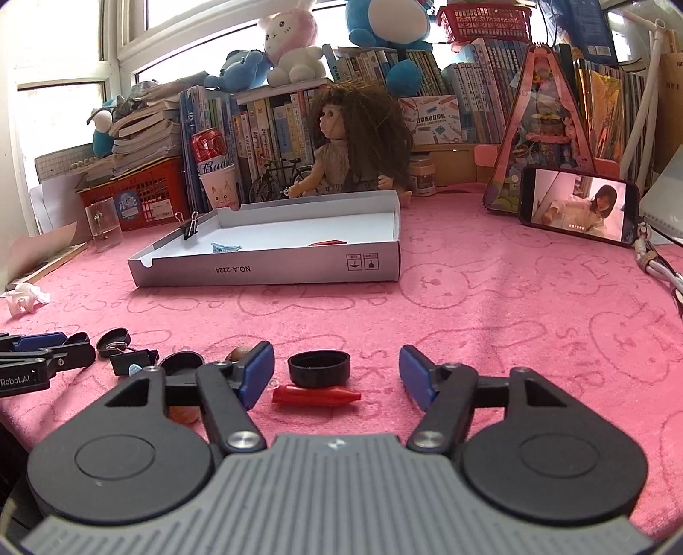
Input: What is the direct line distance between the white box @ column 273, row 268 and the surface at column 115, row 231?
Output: My estimate is 0.519 meters.
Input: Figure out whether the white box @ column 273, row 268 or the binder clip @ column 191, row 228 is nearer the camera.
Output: Pretty sure it's the white box.
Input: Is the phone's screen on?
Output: Yes, the phone's screen is showing a picture.
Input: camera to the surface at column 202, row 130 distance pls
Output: Maybe 0.609 meters.
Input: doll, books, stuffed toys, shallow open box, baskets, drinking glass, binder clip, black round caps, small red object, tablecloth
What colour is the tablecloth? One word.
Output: Pink
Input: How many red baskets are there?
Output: Two red baskets
